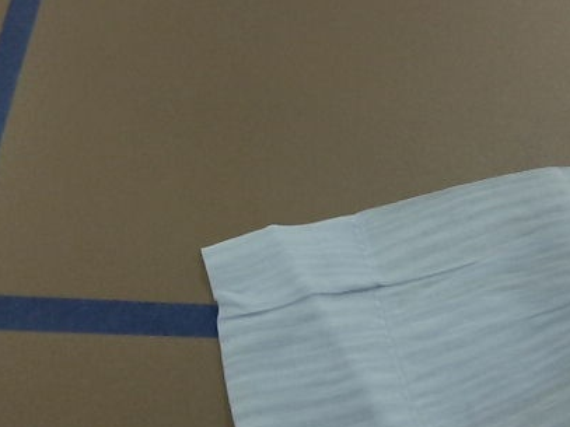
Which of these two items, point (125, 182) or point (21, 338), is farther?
point (125, 182)

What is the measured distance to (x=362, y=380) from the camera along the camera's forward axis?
0.178m

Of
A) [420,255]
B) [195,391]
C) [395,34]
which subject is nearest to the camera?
[195,391]

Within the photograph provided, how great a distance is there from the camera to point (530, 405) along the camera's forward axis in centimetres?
17.9

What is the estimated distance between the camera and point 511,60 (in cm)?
25.5

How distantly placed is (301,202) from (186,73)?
2.53 inches

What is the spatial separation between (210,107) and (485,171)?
0.320 ft

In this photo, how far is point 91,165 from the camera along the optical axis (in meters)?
0.206

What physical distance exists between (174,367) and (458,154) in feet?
0.396

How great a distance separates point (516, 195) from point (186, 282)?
0.376ft

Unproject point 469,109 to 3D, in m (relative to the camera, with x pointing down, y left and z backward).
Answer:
(-0.038, -0.069, -0.238)

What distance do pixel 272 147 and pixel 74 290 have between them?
0.077 meters

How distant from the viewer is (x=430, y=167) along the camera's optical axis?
22.2 cm

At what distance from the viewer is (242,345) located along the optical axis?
0.593 feet

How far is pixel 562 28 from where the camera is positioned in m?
0.270

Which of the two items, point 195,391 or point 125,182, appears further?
point 125,182

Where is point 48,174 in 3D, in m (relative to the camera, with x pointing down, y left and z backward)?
(-0.012, 0.071, -0.203)

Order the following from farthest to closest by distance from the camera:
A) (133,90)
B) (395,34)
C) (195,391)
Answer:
(395,34) > (133,90) > (195,391)

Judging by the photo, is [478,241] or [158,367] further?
[478,241]

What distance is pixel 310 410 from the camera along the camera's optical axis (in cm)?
17.3

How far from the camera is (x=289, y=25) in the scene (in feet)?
0.819

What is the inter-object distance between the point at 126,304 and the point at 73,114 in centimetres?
7.0

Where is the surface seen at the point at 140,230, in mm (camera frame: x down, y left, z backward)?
(5, 43, -197)
